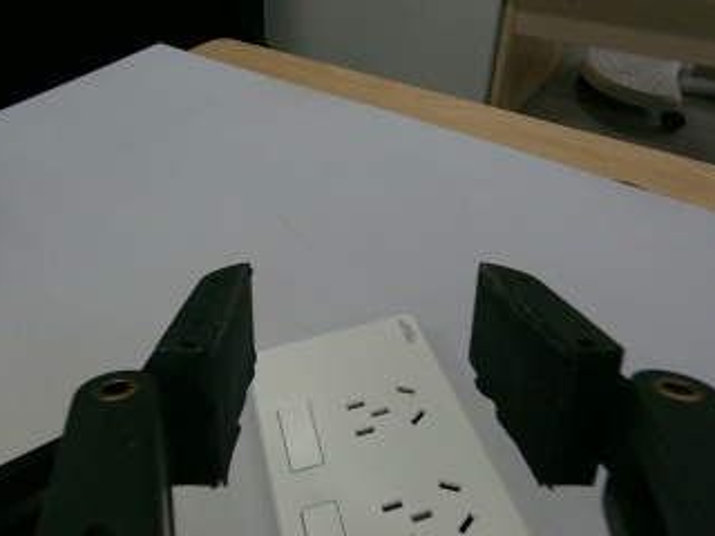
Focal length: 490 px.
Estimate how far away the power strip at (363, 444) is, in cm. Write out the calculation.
True span ≈ 8.4 cm
Opposite edges: (266, 463), (468, 424)
Apparent span = sqrt((468 - 266)^2 + (463 - 424)^2) = 206 px
Depth = focal length * true span / apparent span = 490 * 8.4 / 206 = 20.0 cm
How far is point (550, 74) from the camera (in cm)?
179.4
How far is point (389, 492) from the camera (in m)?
0.183
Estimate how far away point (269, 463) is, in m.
0.195
